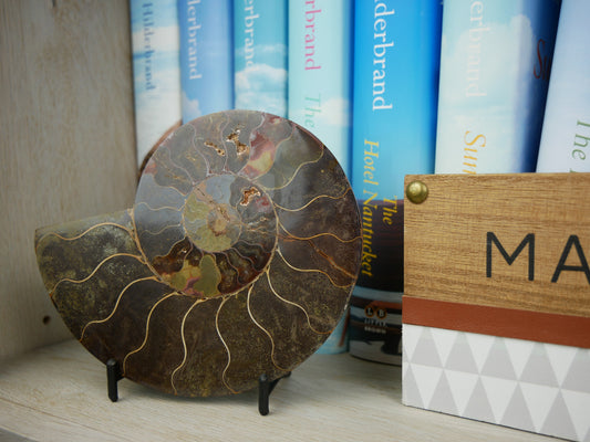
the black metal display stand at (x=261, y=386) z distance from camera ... 18.6 centimetres
